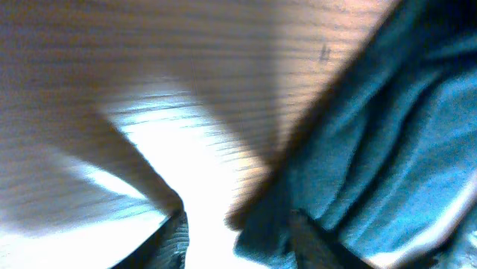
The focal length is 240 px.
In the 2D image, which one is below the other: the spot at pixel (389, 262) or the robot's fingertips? The spot at pixel (389, 262).
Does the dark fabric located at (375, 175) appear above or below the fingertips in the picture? Above.
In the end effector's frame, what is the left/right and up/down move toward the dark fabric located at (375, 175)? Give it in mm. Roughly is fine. Right 68 mm / up 1 mm.
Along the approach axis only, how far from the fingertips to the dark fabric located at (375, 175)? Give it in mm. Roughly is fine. 28 mm.
